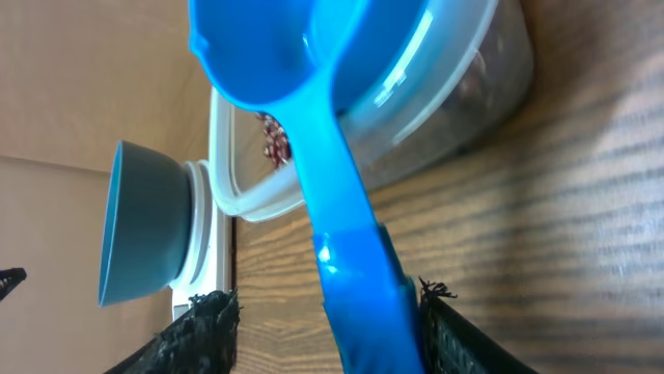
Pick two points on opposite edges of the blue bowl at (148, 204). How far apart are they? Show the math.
Physical span ≈ 13.8 cm
Edges: (139, 296), (155, 152)
Span in the image = √((155 − 139)² + (296 − 152)²) = 145 px
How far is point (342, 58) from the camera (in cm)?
8.1
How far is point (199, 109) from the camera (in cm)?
50.5
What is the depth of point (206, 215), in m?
0.326
